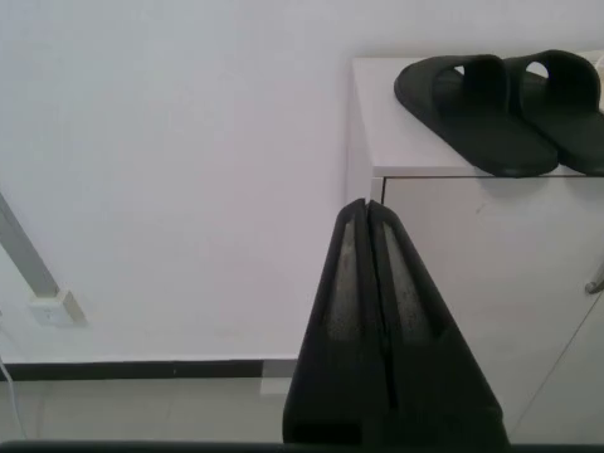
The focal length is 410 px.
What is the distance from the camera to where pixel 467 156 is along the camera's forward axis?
251 mm

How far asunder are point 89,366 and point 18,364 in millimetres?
129

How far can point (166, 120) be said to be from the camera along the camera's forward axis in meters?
0.487

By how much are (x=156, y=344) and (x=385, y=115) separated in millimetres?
624

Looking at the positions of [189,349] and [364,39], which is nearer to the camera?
[364,39]

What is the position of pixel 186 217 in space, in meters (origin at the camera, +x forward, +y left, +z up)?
(0.572, 0.158, 0.013)

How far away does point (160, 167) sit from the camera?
1.725ft

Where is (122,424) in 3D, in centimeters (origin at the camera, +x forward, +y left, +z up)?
(75.2, 32.5, -35.9)

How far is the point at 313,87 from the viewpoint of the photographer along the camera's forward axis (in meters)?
0.463

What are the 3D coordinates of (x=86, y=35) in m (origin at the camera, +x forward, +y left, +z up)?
(0.434, 0.221, 0.196)

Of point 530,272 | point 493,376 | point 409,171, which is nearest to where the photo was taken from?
point 409,171

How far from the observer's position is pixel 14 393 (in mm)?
783

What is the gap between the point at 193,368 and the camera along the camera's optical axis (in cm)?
78.5

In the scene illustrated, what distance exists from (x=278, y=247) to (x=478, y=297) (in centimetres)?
32.7

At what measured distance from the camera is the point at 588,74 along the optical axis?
291 millimetres

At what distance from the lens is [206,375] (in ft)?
2.622

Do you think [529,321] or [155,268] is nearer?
[529,321]

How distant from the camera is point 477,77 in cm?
30.4

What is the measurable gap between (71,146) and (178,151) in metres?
0.125

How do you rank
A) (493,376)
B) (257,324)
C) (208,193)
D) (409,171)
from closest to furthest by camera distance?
(409,171) → (493,376) → (208,193) → (257,324)

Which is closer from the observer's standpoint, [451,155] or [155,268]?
[451,155]

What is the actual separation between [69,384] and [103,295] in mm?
269

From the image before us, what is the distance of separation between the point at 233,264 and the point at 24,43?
1.176ft
